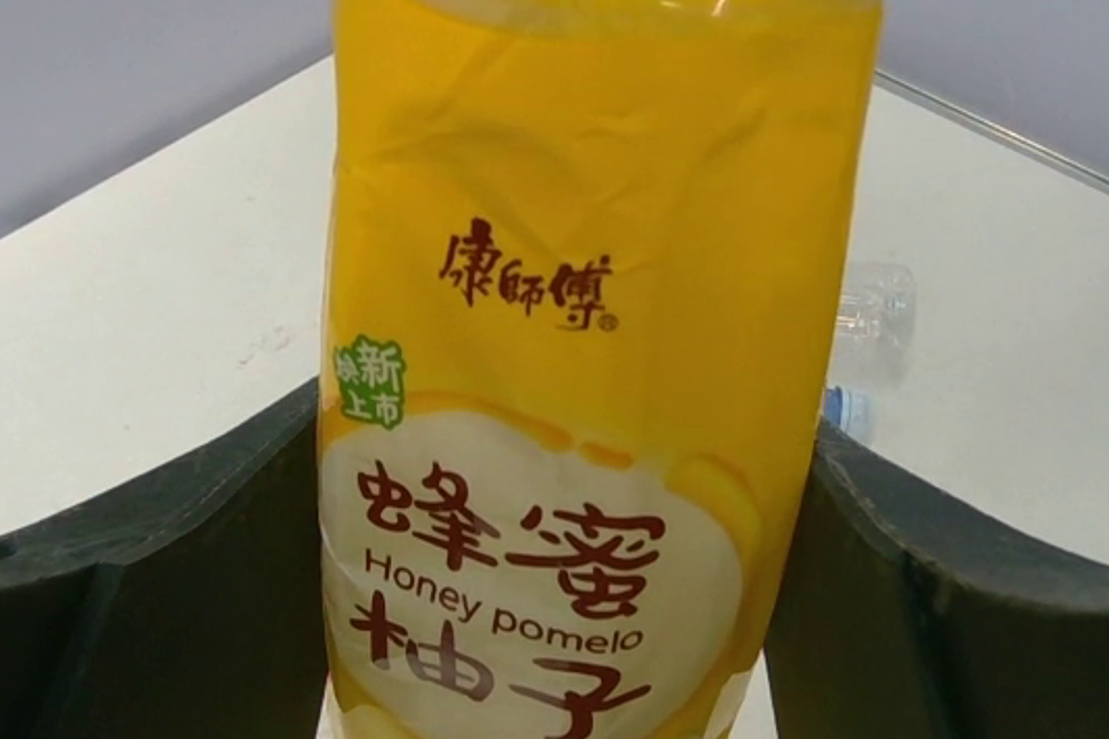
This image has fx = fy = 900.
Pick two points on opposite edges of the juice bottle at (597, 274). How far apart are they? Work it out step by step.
Actual size ≈ 5.0 cm
Edge pixels: (330, 264), (839, 284)
Apparent size = sqrt((839 - 330)^2 + (284 - 264)^2) = 509 px
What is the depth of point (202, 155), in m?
0.672
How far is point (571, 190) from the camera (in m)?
0.077
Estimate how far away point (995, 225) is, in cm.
66.8
